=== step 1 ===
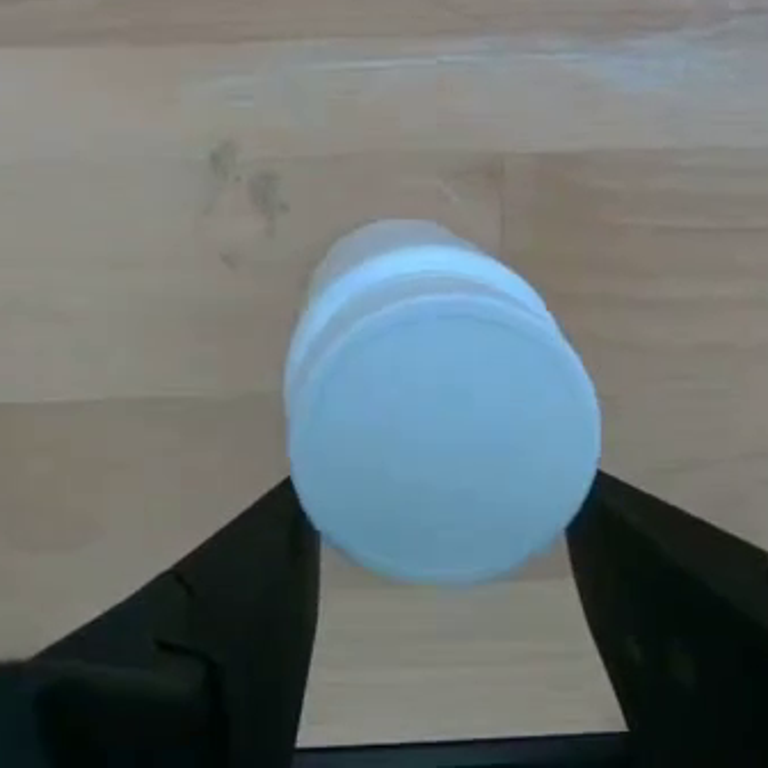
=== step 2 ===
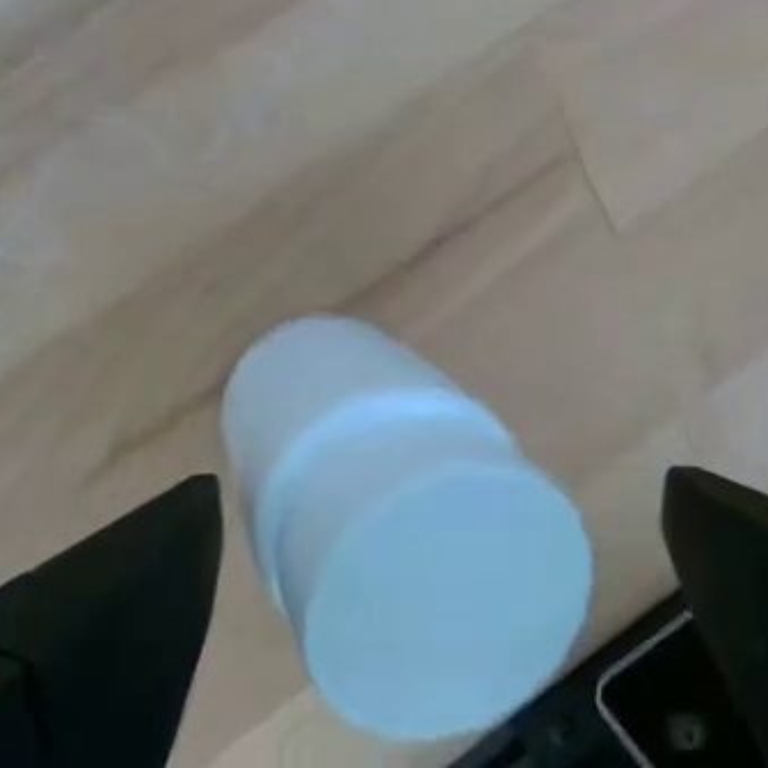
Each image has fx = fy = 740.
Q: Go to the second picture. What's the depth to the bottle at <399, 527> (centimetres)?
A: I'd estimate 8.0 centimetres.
